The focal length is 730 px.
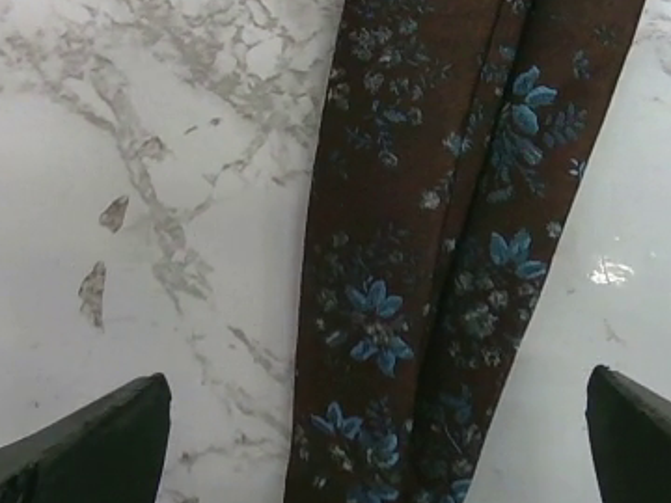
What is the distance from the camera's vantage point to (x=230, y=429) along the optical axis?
0.185 meters

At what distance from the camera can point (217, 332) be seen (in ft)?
0.590

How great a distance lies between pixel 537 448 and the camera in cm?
17.6

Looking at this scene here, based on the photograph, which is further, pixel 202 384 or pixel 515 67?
pixel 202 384

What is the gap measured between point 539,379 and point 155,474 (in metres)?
0.090

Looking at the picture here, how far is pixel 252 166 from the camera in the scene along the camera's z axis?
17.0 centimetres

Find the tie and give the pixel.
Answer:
(420,278)

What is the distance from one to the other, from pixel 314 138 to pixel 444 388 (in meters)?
0.063

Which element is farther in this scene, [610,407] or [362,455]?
[362,455]

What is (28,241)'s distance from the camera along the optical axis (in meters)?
0.181

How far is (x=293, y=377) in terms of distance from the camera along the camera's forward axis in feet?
0.590

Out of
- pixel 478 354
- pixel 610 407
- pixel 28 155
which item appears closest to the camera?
pixel 610 407

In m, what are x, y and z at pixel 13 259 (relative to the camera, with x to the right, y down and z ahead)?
(-0.078, 0.002, 0.182)

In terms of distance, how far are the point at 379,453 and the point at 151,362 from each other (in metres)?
0.062

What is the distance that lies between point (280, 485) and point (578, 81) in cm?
12.0

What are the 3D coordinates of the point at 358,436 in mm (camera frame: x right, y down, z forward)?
(5, 41, 161)

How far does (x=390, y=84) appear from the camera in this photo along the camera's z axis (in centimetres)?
14.9

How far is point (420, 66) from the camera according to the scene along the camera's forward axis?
147mm
